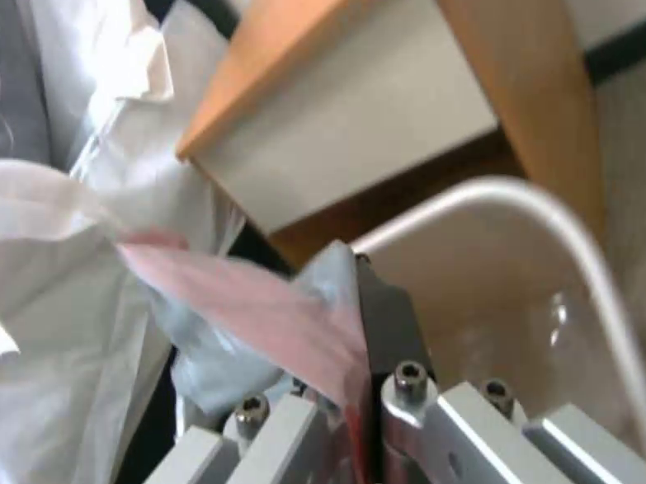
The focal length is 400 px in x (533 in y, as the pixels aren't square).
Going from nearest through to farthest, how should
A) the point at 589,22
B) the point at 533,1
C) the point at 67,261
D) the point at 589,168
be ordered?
the point at 67,261, the point at 533,1, the point at 589,168, the point at 589,22

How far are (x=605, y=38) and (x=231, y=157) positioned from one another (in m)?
0.59

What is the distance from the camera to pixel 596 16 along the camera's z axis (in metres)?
0.61

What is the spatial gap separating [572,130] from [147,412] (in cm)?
60.6

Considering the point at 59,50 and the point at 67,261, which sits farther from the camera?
the point at 59,50

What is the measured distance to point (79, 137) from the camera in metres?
0.66

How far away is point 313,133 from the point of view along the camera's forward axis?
45.4 centimetres

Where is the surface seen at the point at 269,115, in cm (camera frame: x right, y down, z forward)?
(-6.0, -10.8, 45.3)

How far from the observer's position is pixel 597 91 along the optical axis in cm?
65.3

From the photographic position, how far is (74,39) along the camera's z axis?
2.072 feet

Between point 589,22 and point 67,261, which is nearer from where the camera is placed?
point 67,261

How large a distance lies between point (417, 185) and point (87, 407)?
58.4 cm

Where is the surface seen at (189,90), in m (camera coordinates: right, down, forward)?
(-0.220, -0.188, 0.660)

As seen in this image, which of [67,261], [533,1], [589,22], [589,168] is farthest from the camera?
[589,22]

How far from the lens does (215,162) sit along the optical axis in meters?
0.55

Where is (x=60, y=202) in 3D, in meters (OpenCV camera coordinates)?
(-0.274, -0.031, 0.417)

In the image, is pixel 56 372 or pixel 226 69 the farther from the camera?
pixel 226 69

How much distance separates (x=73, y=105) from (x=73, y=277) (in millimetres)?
318

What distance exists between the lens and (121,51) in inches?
25.06

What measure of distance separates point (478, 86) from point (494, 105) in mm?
21

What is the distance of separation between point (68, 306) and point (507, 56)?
494 mm

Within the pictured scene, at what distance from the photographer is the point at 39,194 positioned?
405mm

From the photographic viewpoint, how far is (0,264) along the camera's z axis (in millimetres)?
367
